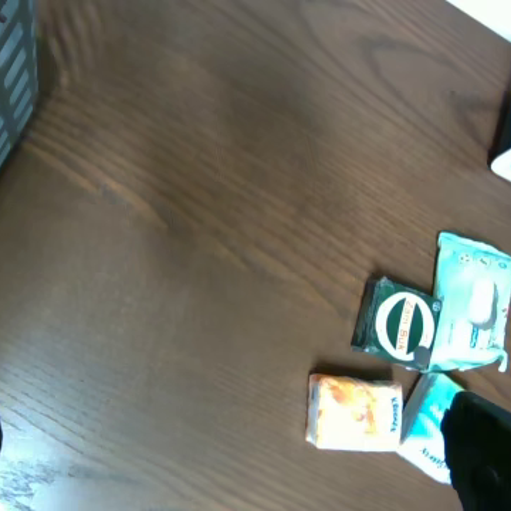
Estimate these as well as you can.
Where's the packet at column 477, row 271 relative to the claw, left or right?
Answer:
Right.
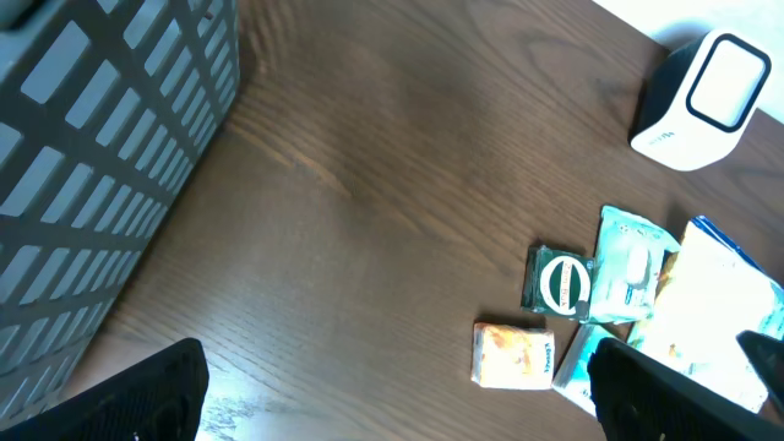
Where's the packet at column 635, row 240 relative to the claw, left or right?
Answer:
Right.
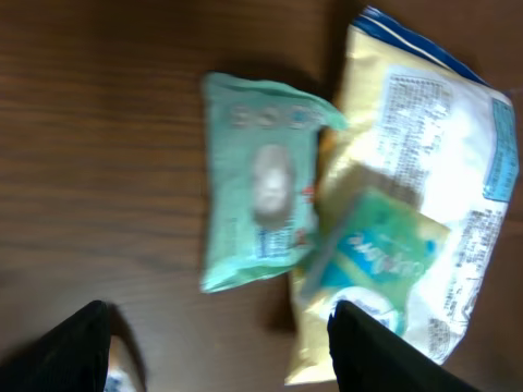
Where's the packet at column 266, row 118 relative to the claw, left or right?
Answer:
Right.
